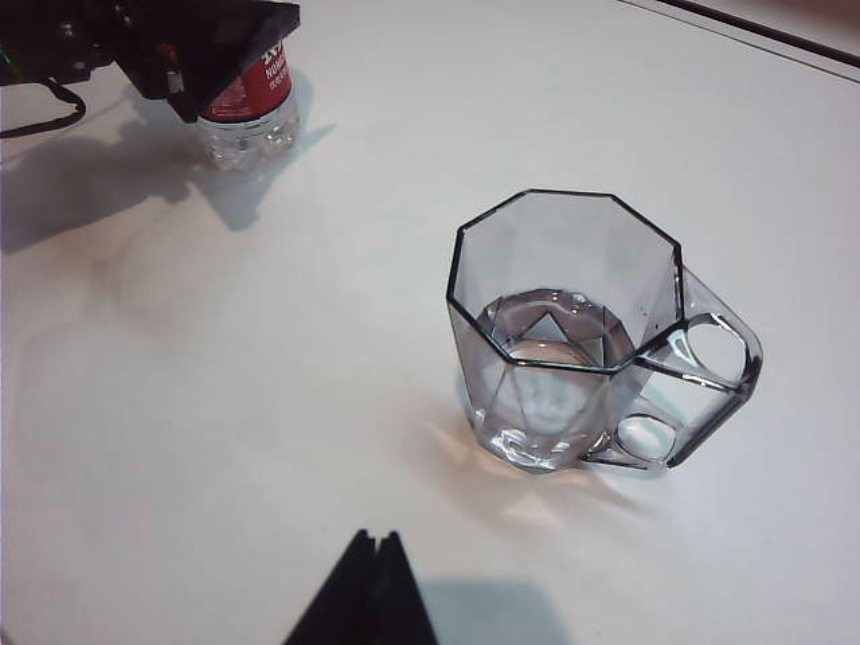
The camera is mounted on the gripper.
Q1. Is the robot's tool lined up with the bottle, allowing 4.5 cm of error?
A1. no

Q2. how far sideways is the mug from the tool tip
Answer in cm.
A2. 8.1 cm to the right

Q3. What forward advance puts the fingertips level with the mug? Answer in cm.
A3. ~17.2 cm

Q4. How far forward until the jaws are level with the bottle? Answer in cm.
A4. ~30.7 cm

